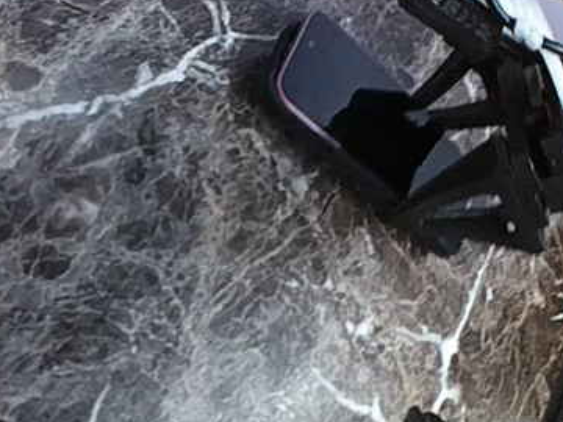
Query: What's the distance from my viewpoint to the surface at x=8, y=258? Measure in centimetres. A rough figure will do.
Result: That's 19 cm.
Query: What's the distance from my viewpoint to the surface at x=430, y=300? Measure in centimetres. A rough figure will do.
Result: That's 30 cm.
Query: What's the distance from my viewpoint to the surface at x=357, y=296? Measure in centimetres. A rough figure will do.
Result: That's 27 cm.
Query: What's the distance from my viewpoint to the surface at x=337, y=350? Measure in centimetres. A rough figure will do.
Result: That's 26 cm.
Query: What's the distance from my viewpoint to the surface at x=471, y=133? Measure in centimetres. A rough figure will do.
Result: That's 38 cm.
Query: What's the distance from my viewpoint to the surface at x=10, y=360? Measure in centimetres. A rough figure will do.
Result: That's 18 cm.
